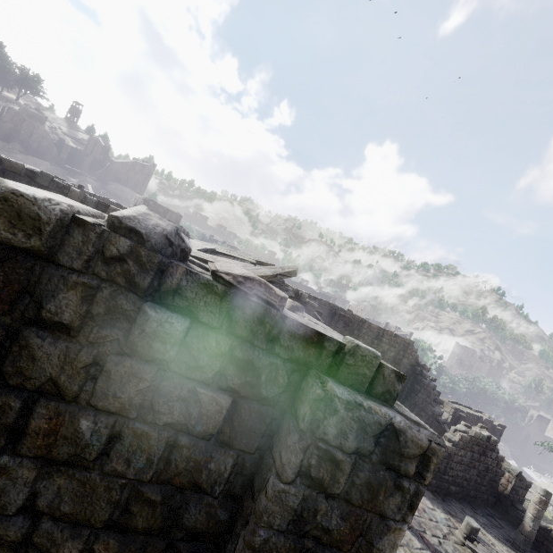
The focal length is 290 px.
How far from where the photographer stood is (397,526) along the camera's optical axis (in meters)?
2.32

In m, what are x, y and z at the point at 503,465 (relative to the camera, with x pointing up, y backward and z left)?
(-11.37, -17.12, -13.65)

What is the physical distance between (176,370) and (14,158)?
76.9 metres

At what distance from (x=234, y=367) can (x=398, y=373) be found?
151 cm

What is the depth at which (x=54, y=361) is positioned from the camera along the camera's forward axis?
1.94 meters

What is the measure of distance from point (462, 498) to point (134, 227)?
22.2 metres

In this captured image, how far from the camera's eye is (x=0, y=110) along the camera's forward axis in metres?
58.6

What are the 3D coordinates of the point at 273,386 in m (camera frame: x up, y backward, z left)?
(-0.91, -2.34, 0.02)

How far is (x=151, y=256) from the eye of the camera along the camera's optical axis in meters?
2.01

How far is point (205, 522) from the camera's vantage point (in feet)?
7.63

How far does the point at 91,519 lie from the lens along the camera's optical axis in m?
2.12

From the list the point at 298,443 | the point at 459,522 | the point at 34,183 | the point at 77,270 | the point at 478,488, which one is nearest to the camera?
the point at 77,270

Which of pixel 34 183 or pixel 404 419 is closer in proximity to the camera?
pixel 404 419

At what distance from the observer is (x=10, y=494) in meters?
1.98

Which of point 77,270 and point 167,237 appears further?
point 167,237

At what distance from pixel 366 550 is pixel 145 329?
246cm

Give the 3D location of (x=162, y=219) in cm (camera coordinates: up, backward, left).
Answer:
(43, -219, 87)

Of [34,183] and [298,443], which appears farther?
[34,183]

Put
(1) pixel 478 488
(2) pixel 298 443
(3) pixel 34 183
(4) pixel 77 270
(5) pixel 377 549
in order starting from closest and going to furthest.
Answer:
(4) pixel 77 270 < (2) pixel 298 443 < (5) pixel 377 549 < (3) pixel 34 183 < (1) pixel 478 488

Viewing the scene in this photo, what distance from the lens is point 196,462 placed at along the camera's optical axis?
2250 mm

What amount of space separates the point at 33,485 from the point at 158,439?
0.86m

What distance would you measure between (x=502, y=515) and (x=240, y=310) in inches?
930

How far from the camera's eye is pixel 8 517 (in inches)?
78.3
